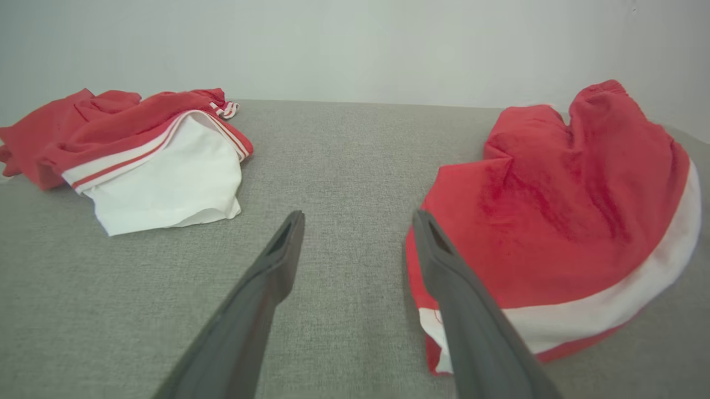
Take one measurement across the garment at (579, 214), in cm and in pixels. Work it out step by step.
True size ≈ 20.6 cm
Endpoints: (502, 112), (647, 303)
Size in pixels = √((647 - 502)² + (303 - 112)²) = 240 px
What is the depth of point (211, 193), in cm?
21.0
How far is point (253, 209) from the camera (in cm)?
21.7
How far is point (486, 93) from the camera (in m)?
0.623
